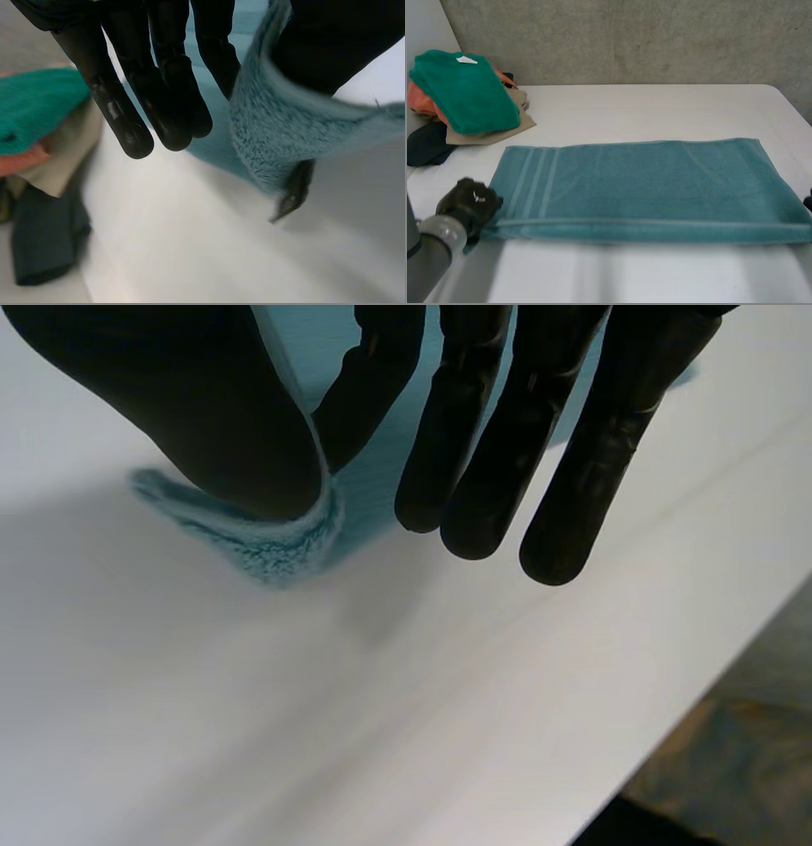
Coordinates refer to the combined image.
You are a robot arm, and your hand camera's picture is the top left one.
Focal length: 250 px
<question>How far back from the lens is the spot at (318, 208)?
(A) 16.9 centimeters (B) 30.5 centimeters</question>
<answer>(A)</answer>
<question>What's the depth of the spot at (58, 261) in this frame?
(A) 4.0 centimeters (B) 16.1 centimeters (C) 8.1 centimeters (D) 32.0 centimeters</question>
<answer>(D)</answer>
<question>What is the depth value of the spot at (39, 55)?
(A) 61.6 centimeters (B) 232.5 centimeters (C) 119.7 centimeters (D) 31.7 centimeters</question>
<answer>(A)</answer>
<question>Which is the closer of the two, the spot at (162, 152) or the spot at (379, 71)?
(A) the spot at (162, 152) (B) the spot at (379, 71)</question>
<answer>(B)</answer>
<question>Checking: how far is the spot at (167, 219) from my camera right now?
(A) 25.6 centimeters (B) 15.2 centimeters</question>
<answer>(A)</answer>
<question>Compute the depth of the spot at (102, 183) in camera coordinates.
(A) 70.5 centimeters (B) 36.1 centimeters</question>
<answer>(B)</answer>
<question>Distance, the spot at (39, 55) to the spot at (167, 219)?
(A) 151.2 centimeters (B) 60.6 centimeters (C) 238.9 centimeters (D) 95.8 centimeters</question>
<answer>(B)</answer>
